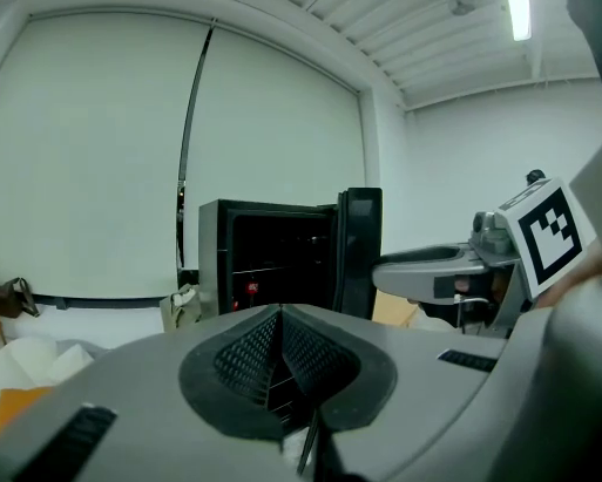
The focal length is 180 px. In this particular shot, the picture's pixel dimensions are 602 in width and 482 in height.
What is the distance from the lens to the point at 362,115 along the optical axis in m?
1.73

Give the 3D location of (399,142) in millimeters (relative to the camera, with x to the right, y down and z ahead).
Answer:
(1335, -1253, 2004)

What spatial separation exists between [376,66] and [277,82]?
146.4 centimetres

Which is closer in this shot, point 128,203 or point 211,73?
point 128,203

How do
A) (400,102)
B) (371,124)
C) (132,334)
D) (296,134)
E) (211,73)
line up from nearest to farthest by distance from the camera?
(132,334)
(211,73)
(296,134)
(371,124)
(400,102)

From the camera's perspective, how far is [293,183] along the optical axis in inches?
51.80

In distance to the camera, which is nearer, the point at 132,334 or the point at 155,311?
the point at 132,334

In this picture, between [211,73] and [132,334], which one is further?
[211,73]

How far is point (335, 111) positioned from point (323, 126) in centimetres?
27.7

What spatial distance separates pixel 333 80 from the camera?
1.45 metres

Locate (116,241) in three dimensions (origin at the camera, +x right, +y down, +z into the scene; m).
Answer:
(-1.002, 0.031, 0.676)

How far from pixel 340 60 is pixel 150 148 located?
1874 millimetres

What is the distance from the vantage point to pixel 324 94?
1391 mm

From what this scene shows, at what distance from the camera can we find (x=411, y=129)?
2.16 meters

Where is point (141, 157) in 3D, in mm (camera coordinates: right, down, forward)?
(-880, -448, 681)

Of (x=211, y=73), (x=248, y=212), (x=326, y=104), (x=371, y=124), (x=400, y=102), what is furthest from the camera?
(x=400, y=102)

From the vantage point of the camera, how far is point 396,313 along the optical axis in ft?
3.42

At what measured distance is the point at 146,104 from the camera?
24.01 inches

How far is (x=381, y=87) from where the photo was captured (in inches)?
65.82

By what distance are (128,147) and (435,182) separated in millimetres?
3178

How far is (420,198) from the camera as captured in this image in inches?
88.42

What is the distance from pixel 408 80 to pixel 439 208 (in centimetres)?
178.2

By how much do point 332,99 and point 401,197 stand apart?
1417mm
